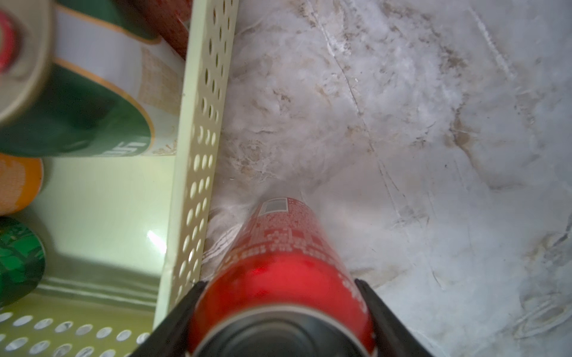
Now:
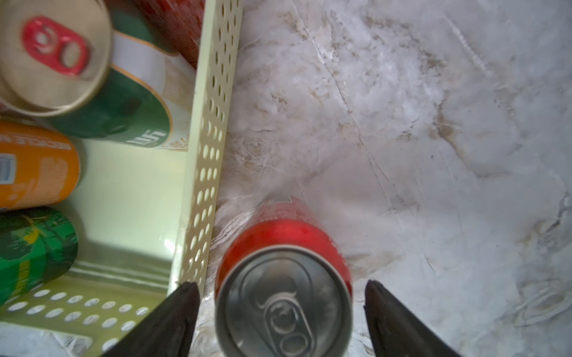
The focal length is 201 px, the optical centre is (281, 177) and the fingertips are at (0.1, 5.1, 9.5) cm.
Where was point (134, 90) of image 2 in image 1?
[95, 94]
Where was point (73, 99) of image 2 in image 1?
[4, 106]
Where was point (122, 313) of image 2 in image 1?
[100, 339]
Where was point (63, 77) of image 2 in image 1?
out of view
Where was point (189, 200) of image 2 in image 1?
[178, 223]
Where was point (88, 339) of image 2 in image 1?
out of view
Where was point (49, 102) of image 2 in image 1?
out of view
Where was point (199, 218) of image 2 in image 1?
[189, 239]
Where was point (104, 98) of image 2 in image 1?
[50, 106]
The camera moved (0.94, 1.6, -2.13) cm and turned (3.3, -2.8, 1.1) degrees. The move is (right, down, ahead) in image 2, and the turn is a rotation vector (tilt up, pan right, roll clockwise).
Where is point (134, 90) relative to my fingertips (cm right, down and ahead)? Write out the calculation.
In image 1: (95, 94)
Lens distortion: small, but non-square pixels can throw off triangulation
Depth ≈ 8.5 cm
Right of the camera ≈ -6.3 cm
Down from the camera ≈ -3.5 cm
From the fingertips = (right, down, depth) − fingertips = (-6.3, -3.5, 8.5) − (0.1, 5.1, 9.5) = (-6.4, -8.6, -1.0) cm
Would closing now pinch that exact spot? no
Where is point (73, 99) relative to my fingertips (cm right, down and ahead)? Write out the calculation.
In image 1: (4, 106)
Lens distortion: small
Corrected for the turn = (4, 106) rotated by (-3.3, 2.8, -1.1) degrees = (34, 127)
Parallax in x = 34 − 73 = -39 px
Pixels from centre = 34 − 281 = -247 px
Depth = (focal length × move right − pixels from centre × move ahead) ÷ parallax = (201 × 0.94 − (-247) × (-2.13)) ÷ (-39) = (188.94 − 526.11) ÷ (-39) = -337.17 ÷ (-39) = 8.6 cm
Right of the camera ≈ -9.0 cm
Down from the camera ≈ -3.1 cm
From the fingertips = (right, down, depth) − fingertips = (-9.0, -3.1, 8.6) − (0.1, 5.1, 9.5) = (-9.1, -8.2, -0.9) cm
Would closing now pinch that exact spot? no
